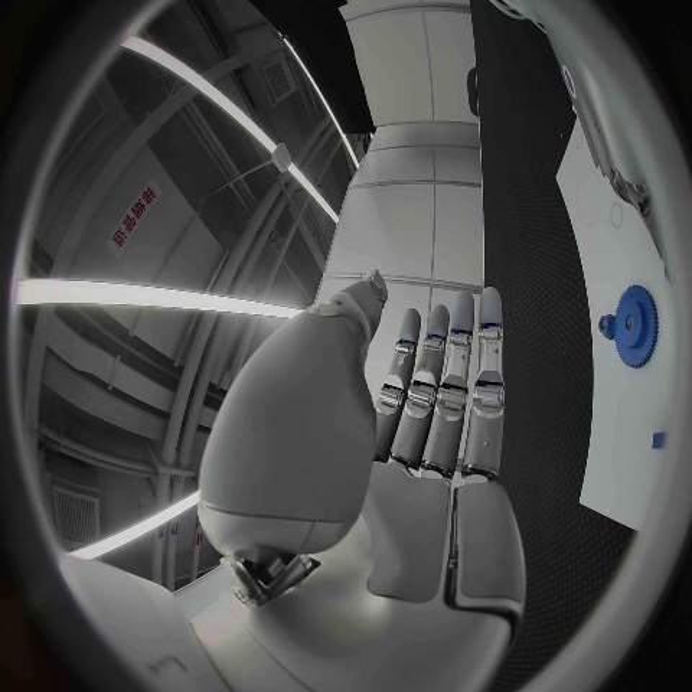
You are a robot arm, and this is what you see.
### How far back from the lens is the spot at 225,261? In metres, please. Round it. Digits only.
1.9

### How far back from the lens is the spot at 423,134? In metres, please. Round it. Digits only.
1.7

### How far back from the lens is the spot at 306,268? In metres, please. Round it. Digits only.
3.5

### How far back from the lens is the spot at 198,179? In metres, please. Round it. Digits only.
1.5

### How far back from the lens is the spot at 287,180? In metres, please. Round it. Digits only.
2.2

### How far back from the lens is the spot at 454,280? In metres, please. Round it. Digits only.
1.1

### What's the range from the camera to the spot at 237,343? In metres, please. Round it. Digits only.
2.2

